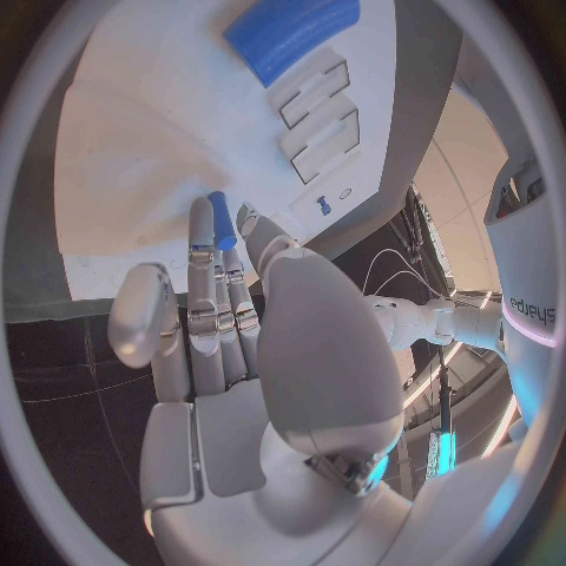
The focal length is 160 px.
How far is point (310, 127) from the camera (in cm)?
9.8
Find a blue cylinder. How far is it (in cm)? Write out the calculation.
Position in the image: (224, 236)
Opposite edges: (218, 191), (226, 249)
Span in the image = sqrt((226 - 218)^2 + (249 - 191)^2) = 59 px
True span ≈ 4.5 cm
Distance from the camera = focal length * true span / span in the image = 160 * 4.5 / 59 = 12.2 cm
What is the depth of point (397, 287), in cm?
61.9
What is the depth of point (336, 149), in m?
0.12
